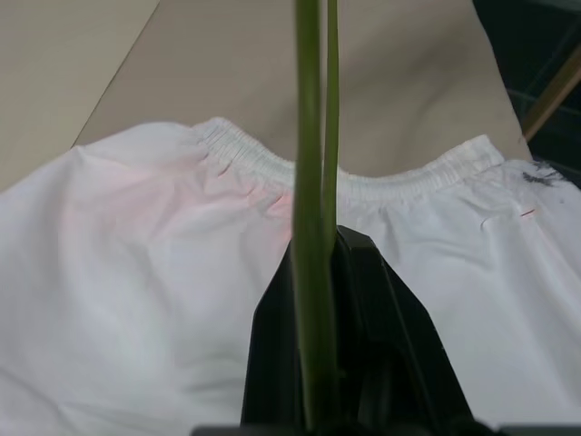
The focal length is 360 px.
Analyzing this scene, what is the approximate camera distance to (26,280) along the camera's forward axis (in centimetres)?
19.2

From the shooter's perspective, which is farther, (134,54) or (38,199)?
(134,54)

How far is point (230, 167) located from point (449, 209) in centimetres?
15.4

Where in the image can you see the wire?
(310, 137)

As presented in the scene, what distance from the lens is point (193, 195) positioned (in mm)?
239

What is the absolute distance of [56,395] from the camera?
173 mm

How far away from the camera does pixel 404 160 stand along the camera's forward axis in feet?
0.953

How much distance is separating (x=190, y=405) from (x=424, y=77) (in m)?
0.347

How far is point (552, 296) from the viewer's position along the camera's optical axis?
0.212 m

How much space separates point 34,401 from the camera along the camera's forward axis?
6.63 inches

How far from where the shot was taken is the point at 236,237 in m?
0.227

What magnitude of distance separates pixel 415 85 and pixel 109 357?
1.107 ft

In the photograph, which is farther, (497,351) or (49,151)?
(49,151)

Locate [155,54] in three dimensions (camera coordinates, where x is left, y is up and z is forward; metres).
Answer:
(0.136, 0.166, 0.361)

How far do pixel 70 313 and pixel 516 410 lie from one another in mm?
245

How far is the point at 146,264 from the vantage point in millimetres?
215

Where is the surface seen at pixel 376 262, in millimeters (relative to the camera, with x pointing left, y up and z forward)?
(-18, -9, 72)

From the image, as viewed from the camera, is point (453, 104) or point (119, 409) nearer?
point (119, 409)

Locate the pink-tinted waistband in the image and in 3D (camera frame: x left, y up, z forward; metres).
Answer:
(246, 158), at (0.030, 0.042, 0.256)
